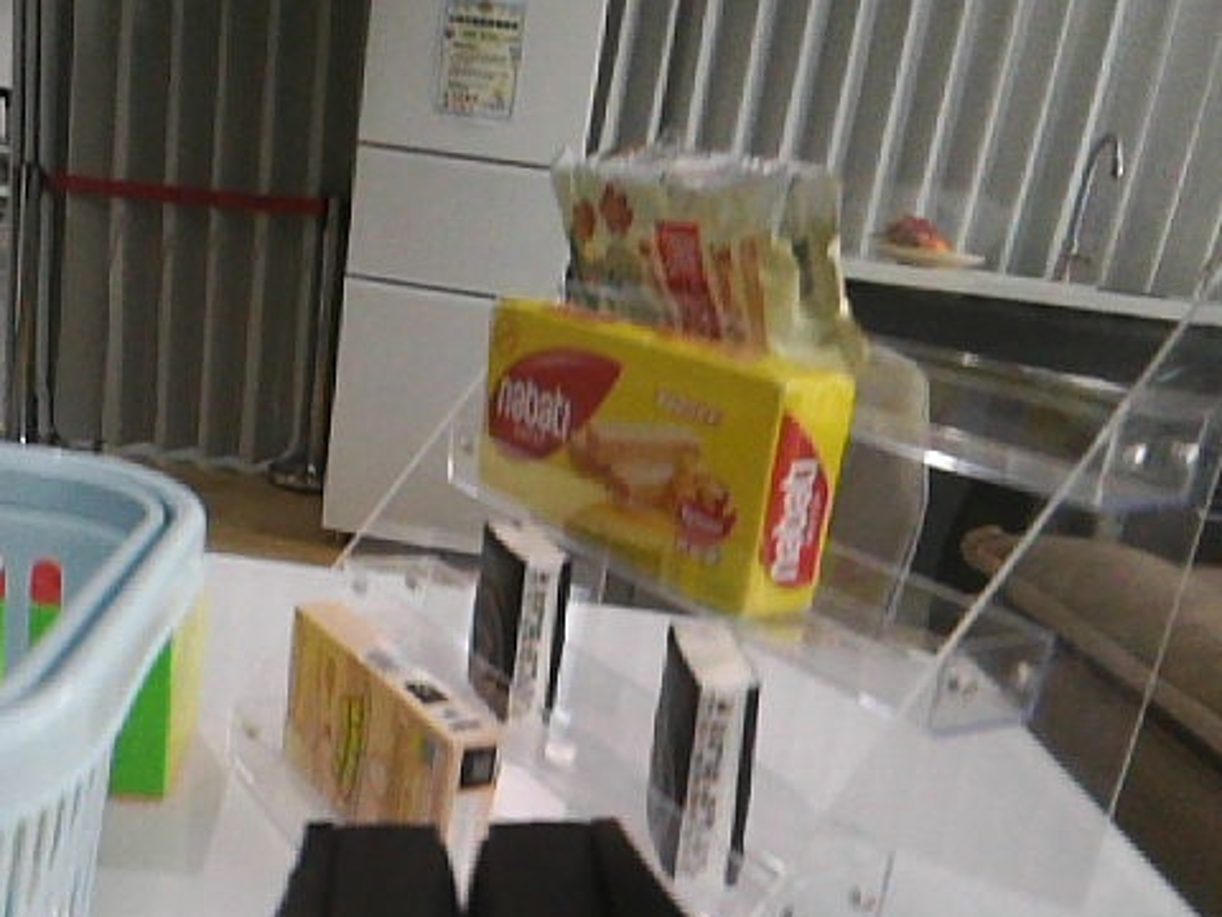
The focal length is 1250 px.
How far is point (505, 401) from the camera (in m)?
0.597
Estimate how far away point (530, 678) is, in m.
0.527
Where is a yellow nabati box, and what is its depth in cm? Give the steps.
Position in the image: (670, 452)
Edge pixels: (628, 562), (681, 336)
Apparent size = √((681 - 628)² + (562 - 336)²) = 232 px
Real size ≈ 9.6 cm
Depth = focal length × real size / apparent size = 1250 × 9.6 / 232 = 51.7 cm
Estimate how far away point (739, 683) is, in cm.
40.9
